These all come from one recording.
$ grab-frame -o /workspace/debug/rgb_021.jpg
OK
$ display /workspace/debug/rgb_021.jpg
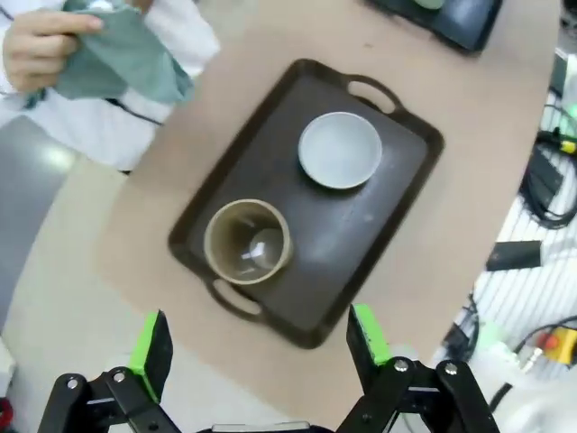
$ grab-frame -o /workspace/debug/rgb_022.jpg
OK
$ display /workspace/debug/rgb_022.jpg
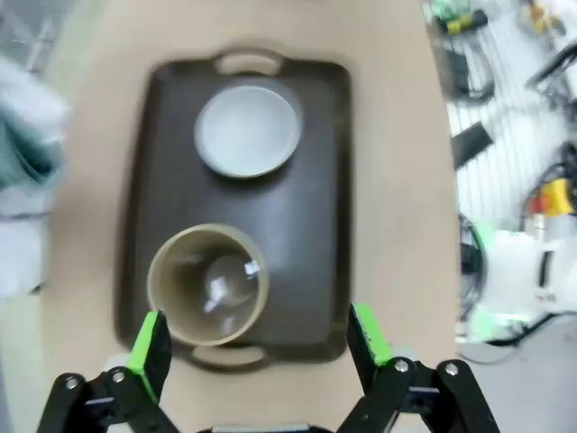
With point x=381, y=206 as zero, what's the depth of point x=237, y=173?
-0.056 metres
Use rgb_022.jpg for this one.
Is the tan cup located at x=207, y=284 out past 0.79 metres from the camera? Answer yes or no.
No
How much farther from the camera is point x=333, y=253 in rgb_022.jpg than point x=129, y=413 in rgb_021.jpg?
0.323 metres
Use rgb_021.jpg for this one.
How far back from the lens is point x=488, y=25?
0.486 metres
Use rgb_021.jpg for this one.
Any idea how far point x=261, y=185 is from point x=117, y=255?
0.287 metres
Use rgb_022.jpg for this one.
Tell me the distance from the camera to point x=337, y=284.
0.392 metres
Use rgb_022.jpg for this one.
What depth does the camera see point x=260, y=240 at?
0.400 metres
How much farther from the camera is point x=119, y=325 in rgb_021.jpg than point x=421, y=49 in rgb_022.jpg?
0.907 metres
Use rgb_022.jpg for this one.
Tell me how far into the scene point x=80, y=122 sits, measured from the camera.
0.426 metres
